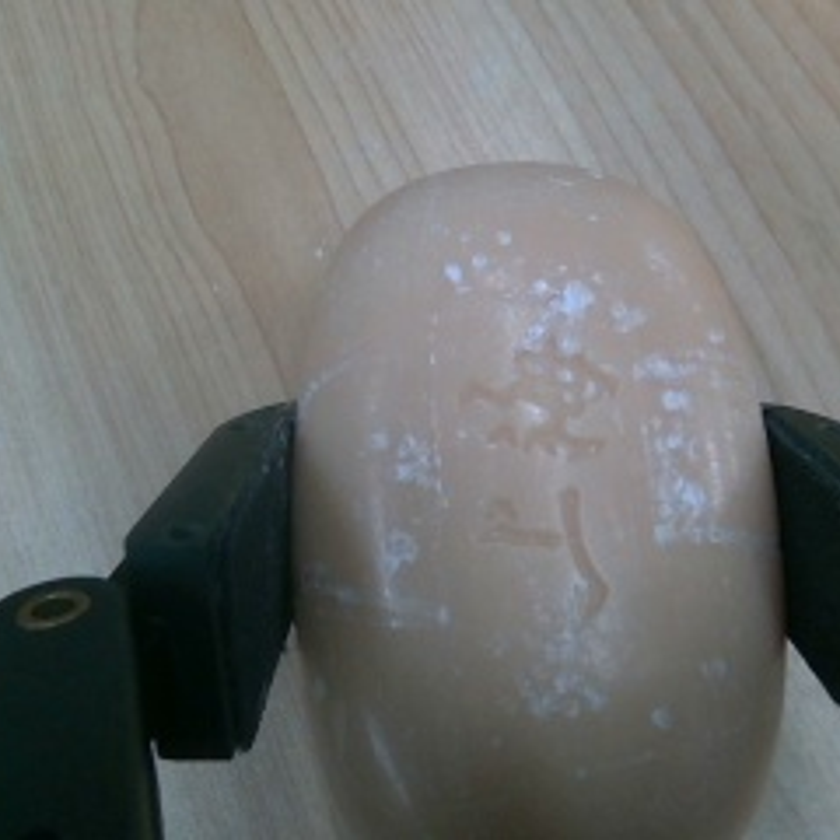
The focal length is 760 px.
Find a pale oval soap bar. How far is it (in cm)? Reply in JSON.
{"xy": [537, 603], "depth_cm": 6.8}
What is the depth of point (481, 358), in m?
0.075
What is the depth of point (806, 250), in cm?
12.7
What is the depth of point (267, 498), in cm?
7.5
